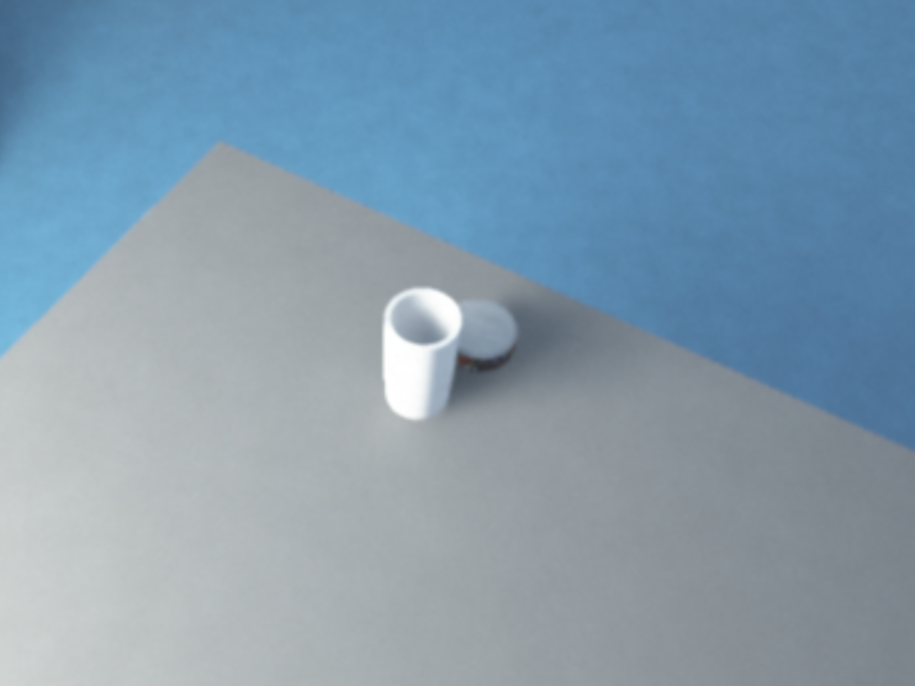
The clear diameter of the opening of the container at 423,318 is 2.8 in.
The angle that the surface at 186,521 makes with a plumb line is 90 deg.
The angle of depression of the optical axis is 54 deg.
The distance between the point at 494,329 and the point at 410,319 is 4.6 in.
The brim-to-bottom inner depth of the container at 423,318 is 5.3 in.
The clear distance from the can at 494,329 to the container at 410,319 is 0.8 in.
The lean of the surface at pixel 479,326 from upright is 90 deg.
